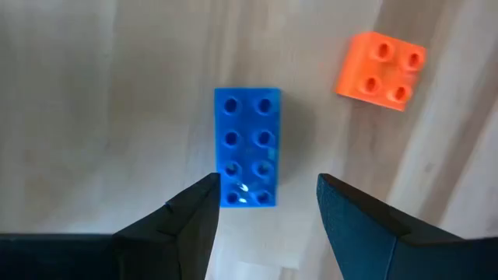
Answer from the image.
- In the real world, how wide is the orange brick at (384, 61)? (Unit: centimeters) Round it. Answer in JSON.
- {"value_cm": 4}
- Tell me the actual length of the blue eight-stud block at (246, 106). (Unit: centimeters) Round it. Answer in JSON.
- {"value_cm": 6}
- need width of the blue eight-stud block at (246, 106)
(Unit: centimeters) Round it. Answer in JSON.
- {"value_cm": 3}
